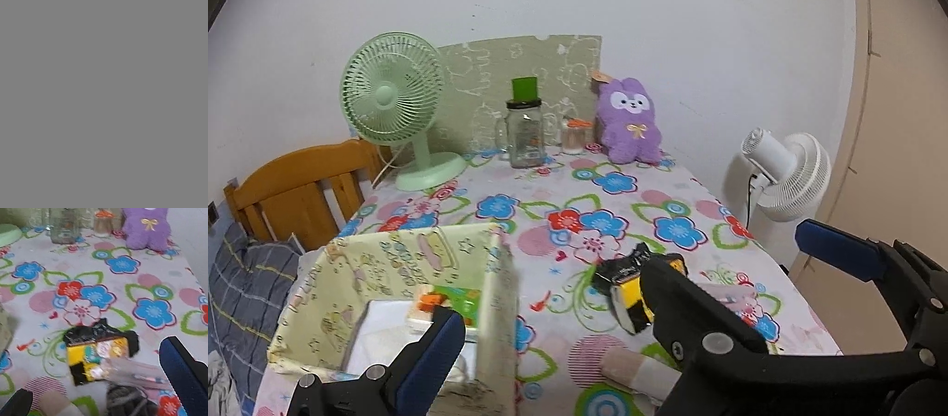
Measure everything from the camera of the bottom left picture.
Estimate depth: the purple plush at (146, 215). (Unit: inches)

21.0 in

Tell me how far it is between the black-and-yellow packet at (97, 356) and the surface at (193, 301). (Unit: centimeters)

24.9 cm

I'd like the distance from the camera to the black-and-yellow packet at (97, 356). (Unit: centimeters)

25.8 cm

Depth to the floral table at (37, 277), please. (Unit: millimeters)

443 mm

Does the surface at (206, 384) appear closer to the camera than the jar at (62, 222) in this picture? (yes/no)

yes

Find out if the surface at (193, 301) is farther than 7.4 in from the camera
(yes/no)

yes

